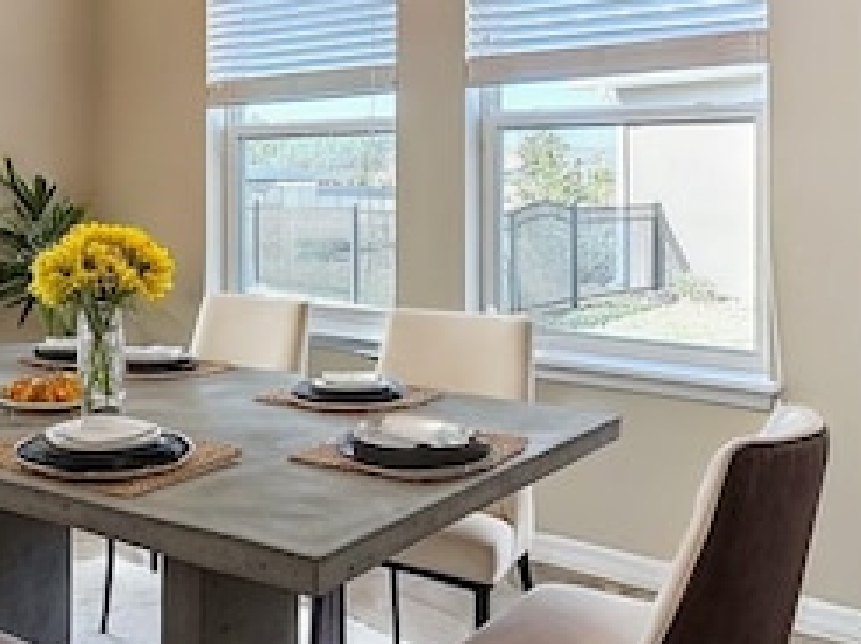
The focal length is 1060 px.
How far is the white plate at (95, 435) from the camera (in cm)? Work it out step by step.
Opposite edges: (42, 433), (163, 433)
True size ≈ 20.5 cm
Size in pixels = 163 - 42 = 121 px
Distance from the camera = focal length · true size / size in pixels = 1060 · 20.5 / 121 = 179.6 cm
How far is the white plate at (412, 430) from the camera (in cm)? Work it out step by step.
Opposite edges: (352, 430), (473, 435)
True size ≈ 21.2 cm
Size in pixels = √((473 - 352)² + (435 - 430)²) = 121 px
Distance from the camera = focal length · true size / size in pixels = 1060 · 21.2 / 121 = 185.7 cm
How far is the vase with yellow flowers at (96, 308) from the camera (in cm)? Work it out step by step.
Opposite edges: (101, 221), (101, 414)
True size ≈ 37.6 cm
Size in pixels = 414 - 221 = 193 px
Distance from the camera = focal length · true size / size in pixels = 1060 · 37.6 / 193 = 206.5 cm
